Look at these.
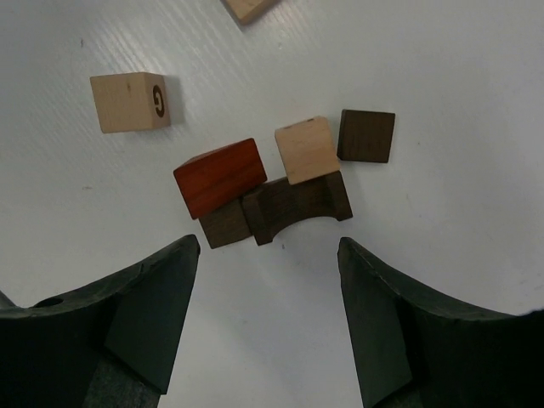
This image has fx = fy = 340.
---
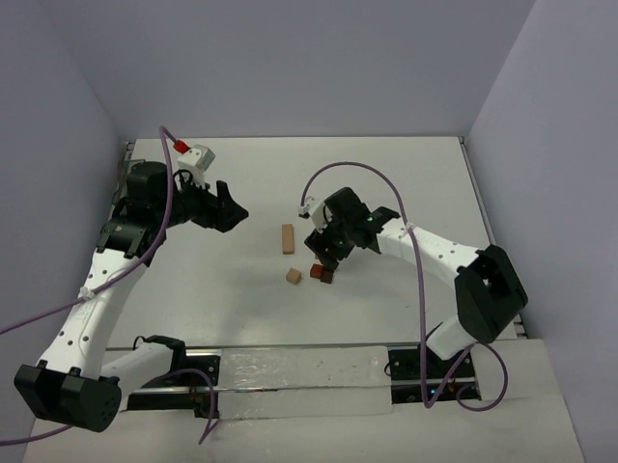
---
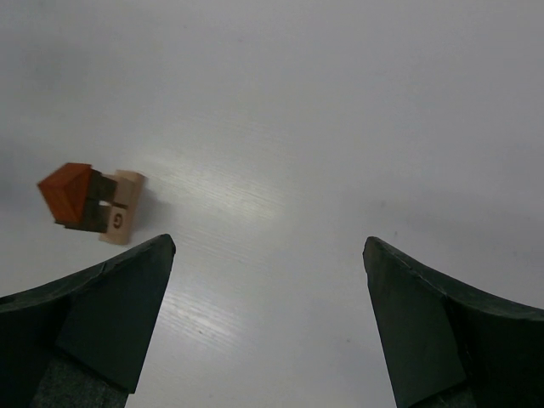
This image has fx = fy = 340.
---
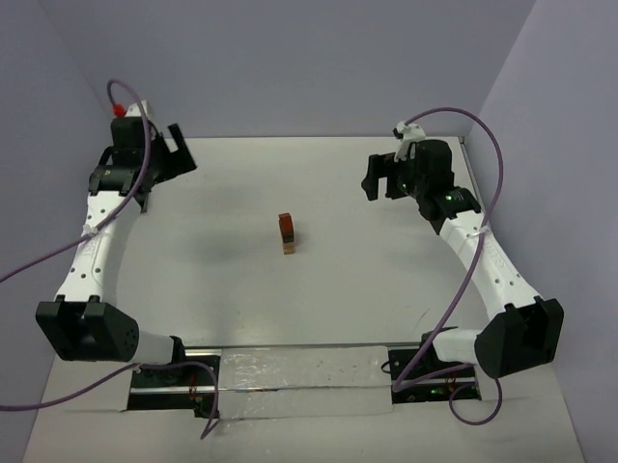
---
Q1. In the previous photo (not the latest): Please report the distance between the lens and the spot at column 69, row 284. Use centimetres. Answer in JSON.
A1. {"estimate_cm": 9.0}

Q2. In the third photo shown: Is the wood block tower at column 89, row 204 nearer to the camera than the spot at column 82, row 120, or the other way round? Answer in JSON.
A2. {"estimate": "wood block tower at column 89, row 204"}

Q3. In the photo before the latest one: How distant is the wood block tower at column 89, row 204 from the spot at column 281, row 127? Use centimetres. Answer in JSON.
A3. {"estimate_cm": 22.7}

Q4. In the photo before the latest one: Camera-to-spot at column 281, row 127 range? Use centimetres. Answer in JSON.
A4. {"estimate_cm": 40.4}

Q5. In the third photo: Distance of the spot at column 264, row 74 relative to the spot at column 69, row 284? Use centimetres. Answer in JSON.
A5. {"estimate_cm": 38.0}

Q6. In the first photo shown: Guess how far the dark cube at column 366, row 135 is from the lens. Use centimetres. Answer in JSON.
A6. {"estimate_cm": 19.6}

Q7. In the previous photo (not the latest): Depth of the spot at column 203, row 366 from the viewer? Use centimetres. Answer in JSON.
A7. {"estimate_cm": 36.9}

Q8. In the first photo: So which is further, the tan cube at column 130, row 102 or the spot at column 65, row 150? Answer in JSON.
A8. {"estimate": "spot at column 65, row 150"}

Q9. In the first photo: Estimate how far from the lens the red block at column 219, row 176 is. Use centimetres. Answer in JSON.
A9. {"estimate_cm": 19.5}

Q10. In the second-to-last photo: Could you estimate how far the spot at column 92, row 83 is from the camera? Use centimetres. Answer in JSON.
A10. {"estimate_cm": 45.6}

